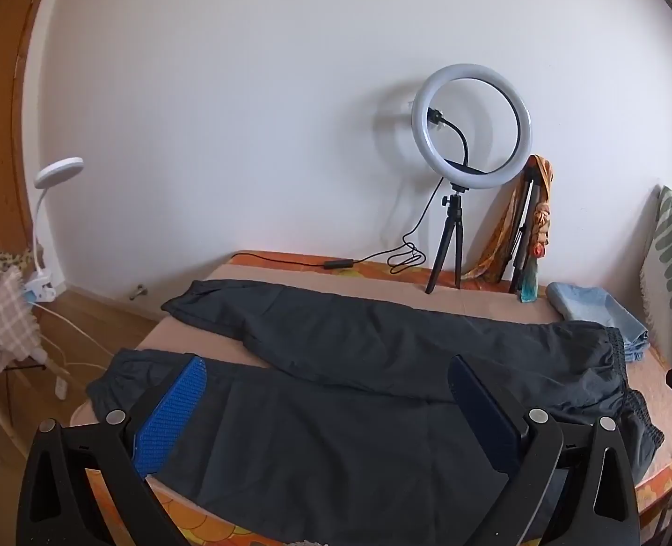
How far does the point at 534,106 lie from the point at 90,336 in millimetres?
1565

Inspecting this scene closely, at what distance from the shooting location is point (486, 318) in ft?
1.571

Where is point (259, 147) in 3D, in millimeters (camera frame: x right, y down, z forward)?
(-175, -289, 602)

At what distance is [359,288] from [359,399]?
269 mm

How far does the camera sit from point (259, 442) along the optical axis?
26.1 centimetres

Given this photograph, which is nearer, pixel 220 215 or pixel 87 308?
pixel 220 215

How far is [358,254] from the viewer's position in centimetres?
68.8

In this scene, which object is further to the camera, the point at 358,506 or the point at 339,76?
the point at 339,76

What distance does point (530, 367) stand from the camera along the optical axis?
356 millimetres

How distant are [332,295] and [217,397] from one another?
0.890ft

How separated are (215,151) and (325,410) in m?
0.620

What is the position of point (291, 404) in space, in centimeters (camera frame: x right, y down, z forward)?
(-5.2, 15.4, 31.2)

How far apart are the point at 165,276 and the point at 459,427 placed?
35.37 inches

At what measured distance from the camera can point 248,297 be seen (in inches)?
19.12

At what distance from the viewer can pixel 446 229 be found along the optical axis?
0.550 m

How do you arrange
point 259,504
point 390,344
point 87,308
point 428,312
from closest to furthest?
1. point 259,504
2. point 390,344
3. point 428,312
4. point 87,308

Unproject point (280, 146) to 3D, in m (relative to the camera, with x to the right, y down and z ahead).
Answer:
(-0.123, -0.284, 0.596)

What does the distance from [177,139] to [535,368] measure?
35.90 inches

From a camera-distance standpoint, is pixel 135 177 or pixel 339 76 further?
pixel 135 177

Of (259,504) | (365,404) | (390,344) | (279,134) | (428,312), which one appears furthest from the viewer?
(279,134)

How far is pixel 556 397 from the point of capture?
0.285 meters

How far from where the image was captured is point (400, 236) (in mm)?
652

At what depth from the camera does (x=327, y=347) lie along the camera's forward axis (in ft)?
1.323
